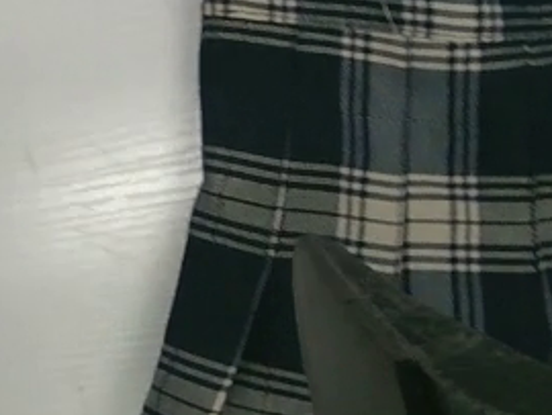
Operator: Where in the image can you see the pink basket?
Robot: can't see any pink basket
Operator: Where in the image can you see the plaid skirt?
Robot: 487,174
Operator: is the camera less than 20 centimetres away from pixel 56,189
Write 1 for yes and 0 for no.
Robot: 0
